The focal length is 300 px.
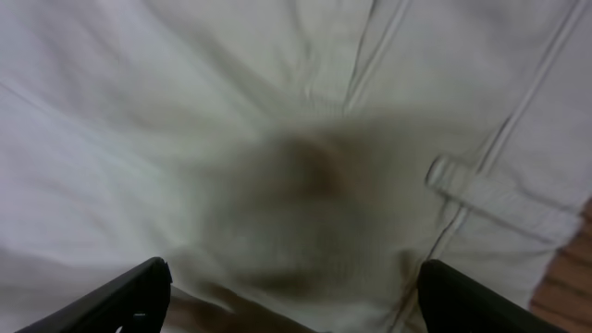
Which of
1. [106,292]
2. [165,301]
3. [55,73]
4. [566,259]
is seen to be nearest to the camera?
[106,292]

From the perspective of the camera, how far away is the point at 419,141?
13.4 centimetres

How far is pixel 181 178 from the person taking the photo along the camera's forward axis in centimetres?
14.5

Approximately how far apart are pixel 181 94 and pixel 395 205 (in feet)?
0.377

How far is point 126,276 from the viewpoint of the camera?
0.077 m

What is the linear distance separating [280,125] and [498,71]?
0.100 meters

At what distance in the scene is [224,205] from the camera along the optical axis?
0.464 ft

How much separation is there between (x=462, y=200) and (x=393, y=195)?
29mm

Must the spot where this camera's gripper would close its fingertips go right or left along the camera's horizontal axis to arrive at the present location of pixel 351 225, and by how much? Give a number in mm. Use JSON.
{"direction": "right", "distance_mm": 26}

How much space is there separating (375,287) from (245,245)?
0.060 meters

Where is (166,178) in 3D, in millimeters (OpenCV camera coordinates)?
(-62, 6, 146)

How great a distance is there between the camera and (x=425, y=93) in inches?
5.32

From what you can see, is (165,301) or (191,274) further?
(191,274)

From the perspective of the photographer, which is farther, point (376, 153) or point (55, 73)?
point (55, 73)

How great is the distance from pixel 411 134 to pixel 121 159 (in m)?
0.140

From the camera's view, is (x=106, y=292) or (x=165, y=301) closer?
(x=106, y=292)

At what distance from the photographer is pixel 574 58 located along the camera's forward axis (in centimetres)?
12.9

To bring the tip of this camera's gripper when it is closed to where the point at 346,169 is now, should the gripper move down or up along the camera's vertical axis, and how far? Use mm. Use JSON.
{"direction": "up", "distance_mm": 33}

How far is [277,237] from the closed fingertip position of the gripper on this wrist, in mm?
43

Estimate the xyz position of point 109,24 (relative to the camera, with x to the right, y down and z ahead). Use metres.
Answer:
(-0.097, -0.075, 0.157)

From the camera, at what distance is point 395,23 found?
0.140 meters

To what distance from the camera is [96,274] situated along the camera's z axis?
0.146 metres

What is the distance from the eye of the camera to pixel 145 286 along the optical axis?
0.080 metres

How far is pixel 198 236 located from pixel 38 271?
0.086m

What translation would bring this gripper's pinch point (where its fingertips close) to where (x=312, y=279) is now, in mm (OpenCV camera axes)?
(9, 16, 39)

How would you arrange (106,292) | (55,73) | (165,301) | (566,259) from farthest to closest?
(55,73)
(566,259)
(165,301)
(106,292)

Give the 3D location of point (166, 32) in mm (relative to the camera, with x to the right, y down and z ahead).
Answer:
(-65, -68, 153)
